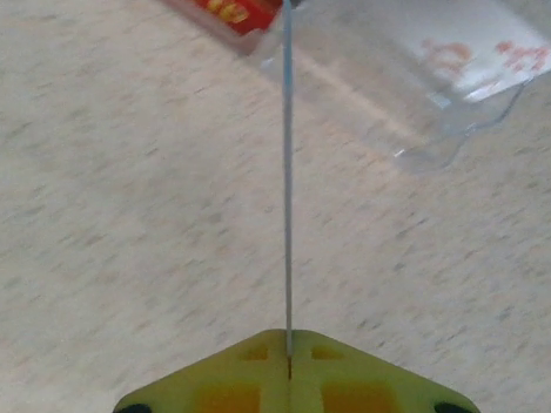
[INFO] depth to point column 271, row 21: 20 cm.
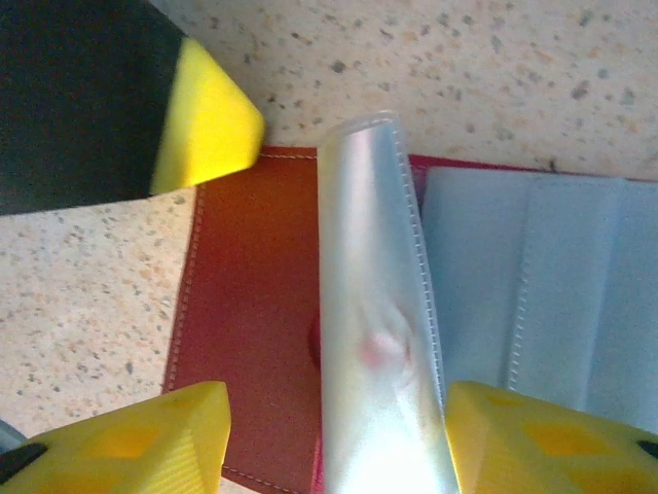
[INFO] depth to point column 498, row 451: 7 cm.
